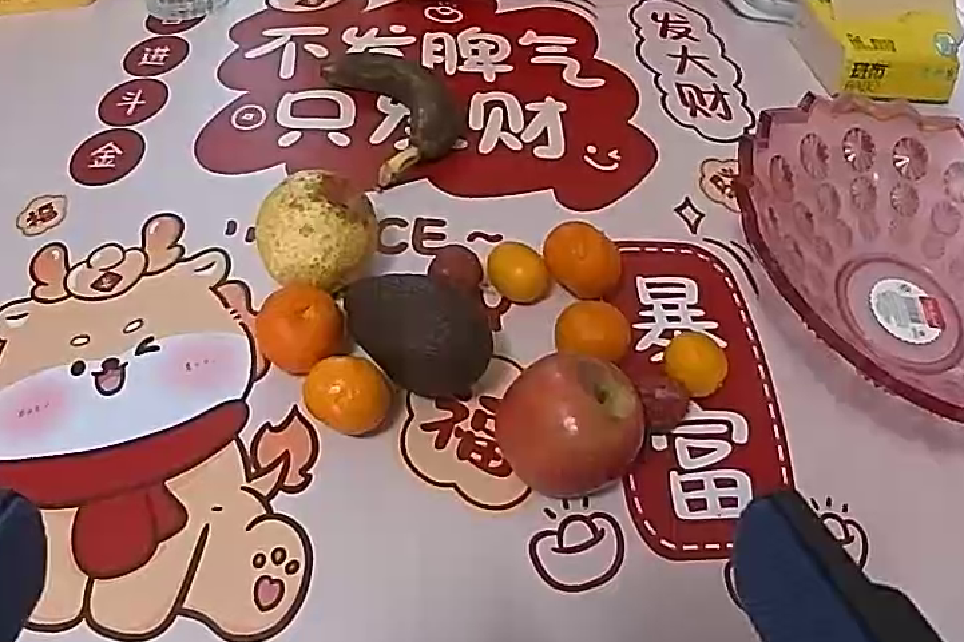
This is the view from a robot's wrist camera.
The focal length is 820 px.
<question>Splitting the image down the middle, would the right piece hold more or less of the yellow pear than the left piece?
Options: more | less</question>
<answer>less</answer>
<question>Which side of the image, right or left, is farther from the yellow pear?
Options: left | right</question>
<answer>right</answer>
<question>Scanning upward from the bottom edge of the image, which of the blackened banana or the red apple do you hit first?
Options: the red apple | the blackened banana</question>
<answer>the red apple</answer>
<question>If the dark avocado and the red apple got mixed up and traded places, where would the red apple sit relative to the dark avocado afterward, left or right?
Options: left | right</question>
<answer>left</answer>
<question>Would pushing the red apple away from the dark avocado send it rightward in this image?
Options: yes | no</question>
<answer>yes</answer>
